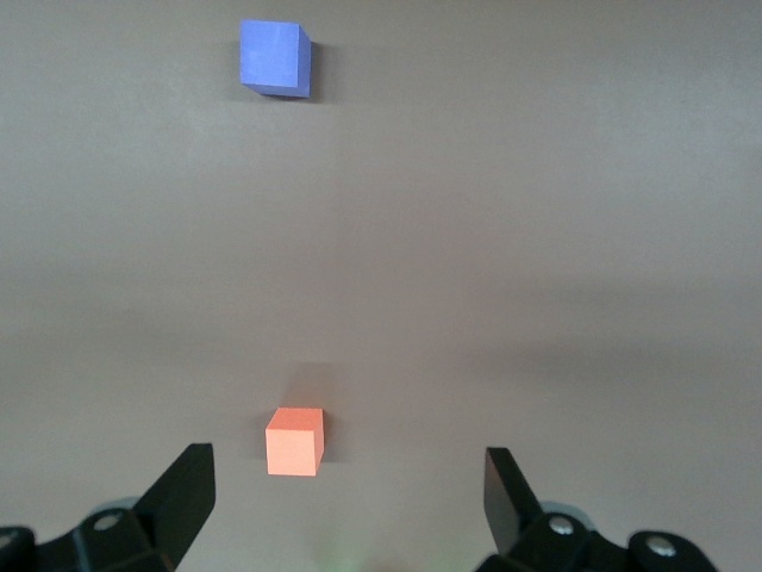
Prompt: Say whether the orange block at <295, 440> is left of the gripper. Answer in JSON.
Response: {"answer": true}

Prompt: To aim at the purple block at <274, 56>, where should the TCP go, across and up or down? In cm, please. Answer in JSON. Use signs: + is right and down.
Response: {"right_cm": -9.6, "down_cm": -25.5}

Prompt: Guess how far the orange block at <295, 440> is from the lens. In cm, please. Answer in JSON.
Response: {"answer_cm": 56.3}

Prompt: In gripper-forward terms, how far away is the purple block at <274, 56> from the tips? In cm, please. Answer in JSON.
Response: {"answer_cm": 32.8}

